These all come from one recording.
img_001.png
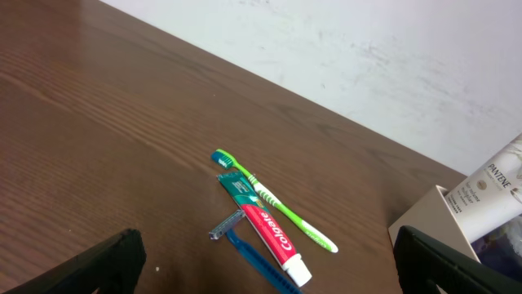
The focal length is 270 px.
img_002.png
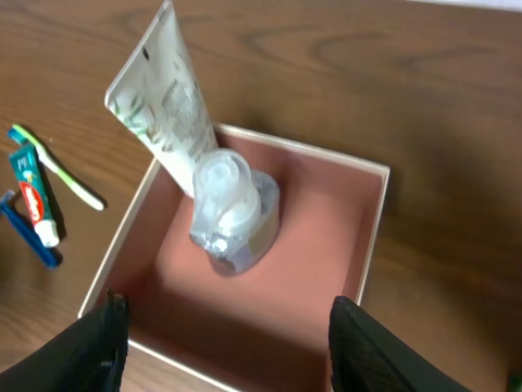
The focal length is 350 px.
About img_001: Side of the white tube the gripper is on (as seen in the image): left
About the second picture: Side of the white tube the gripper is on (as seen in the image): right
